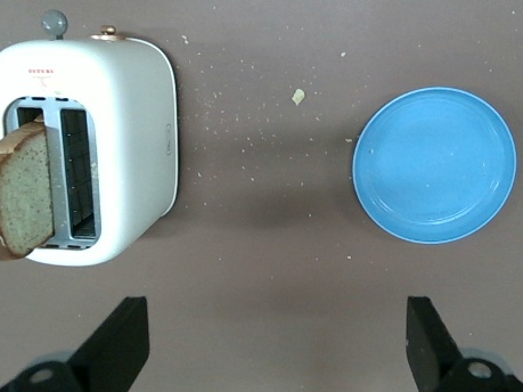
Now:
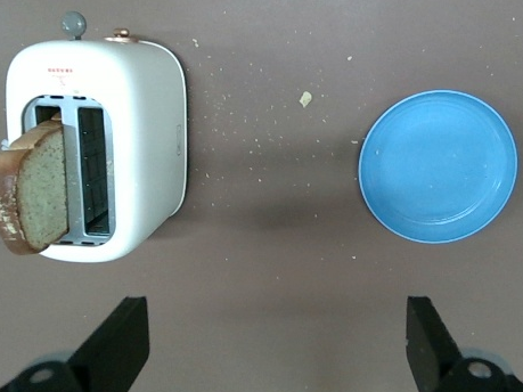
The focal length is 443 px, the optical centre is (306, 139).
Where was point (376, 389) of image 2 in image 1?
[373, 389]
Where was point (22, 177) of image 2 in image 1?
[0, 182]
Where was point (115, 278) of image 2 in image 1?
[108, 278]
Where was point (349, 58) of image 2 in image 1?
[342, 54]
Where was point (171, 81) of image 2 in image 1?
[158, 80]
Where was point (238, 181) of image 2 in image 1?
[231, 181]
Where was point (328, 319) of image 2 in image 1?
[324, 319]
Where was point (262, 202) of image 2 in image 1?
[255, 201]
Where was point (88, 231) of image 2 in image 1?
[74, 235]
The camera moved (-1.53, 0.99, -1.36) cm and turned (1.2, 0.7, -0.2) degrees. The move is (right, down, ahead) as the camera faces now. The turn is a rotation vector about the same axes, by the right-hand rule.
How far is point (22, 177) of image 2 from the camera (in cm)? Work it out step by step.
Match in image 1: (0, 182)
Lens distortion: small
Corrected for the turn = (0, 182) rotated by (-1.2, -0.7, 0.2) degrees = (-9, 191)
Disparity in x = -9 - 22 = -31 px
Pixels from centre = -9 - 306 = -315 px
Depth = (focal length * move right - pixels from centre * move ahead) / disparity = (443 * (-1.53) - (-315) * (-1.36)) / (-31) = (-677.79 - 428.4) / (-31) = -1106.19 / (-31) = 35.7 cm
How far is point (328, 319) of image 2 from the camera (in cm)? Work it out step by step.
Match in image 1: (324, 319)
Lens distortion: small
Corrected for the turn = (324, 319) rotated by (-1.2, -0.7, 0.2) degrees = (318, 330)
Disparity in y = 330 - 319 = 11 px
Pixels from centre = 330 - 139 = 191 px
Depth = (focal length * move down - pixels from centre * move ahead) / disparity = (443 * 0.99 - 191 * (-1.36)) / 11 = (438.57 - (-259.76)) / 11 = 698.33 / 11 = 63.5 cm
